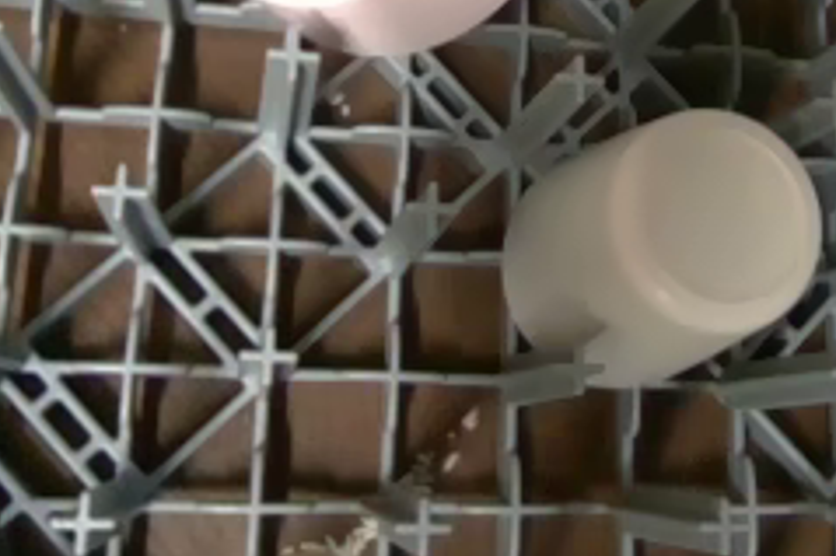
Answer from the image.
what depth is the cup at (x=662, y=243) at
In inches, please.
10.8 in.
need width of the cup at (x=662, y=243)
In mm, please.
57 mm.
